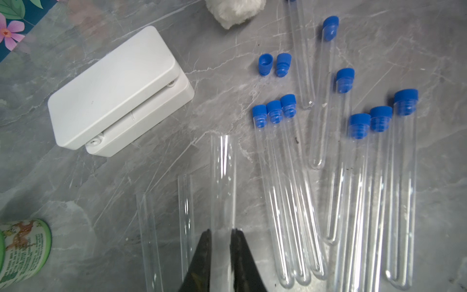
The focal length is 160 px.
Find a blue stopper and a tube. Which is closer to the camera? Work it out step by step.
Blue stopper: at (284, 58), depth ≈ 18.4 cm
Tube: at (401, 224), depth ≈ 14.1 cm
Depths: 14.1 < 18.4
Answer: tube
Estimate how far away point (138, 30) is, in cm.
25.3
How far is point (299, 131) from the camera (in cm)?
17.4
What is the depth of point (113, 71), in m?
0.17
